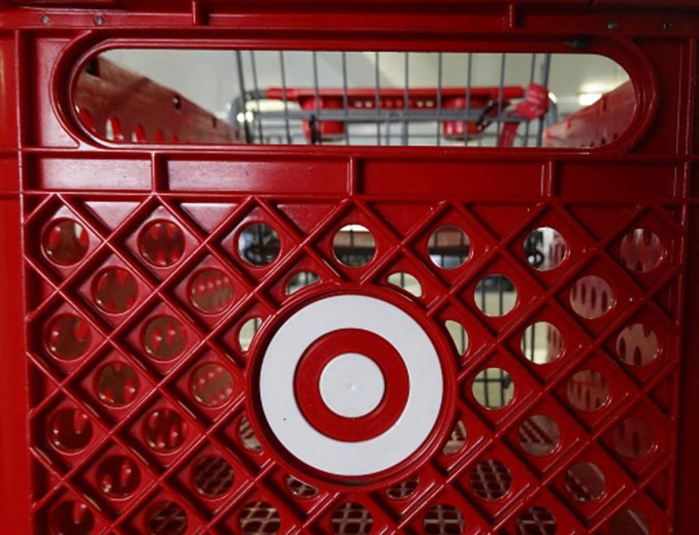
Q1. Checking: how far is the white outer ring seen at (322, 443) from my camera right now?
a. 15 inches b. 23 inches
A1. b.

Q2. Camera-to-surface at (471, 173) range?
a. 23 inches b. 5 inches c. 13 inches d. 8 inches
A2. a.

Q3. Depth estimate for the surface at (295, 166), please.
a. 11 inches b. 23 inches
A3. b.

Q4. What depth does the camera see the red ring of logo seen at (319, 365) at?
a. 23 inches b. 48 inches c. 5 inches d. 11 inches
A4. a.

